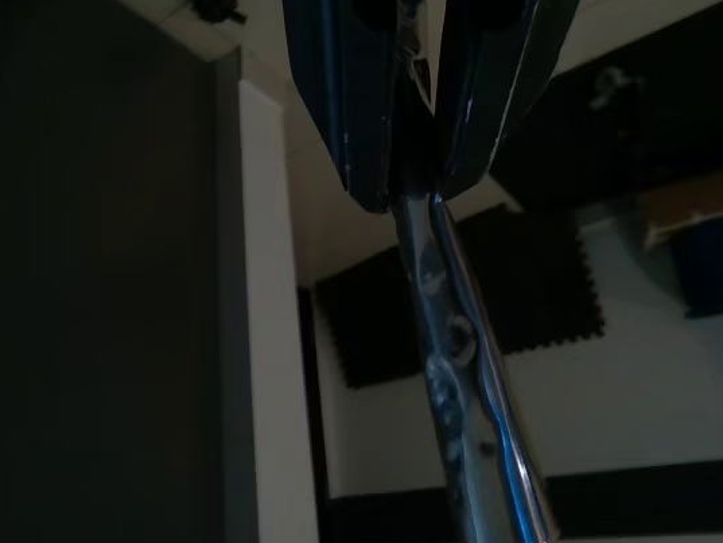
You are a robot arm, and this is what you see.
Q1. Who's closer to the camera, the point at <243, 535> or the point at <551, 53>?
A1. The point at <551, 53>

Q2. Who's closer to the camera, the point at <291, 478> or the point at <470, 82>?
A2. The point at <470, 82>

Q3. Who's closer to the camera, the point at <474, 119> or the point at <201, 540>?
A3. The point at <474, 119>

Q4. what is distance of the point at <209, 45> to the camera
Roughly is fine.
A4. 39 inches

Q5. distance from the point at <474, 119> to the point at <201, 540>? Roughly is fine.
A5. 33 inches

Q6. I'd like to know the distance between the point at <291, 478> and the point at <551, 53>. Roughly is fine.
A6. 35 inches

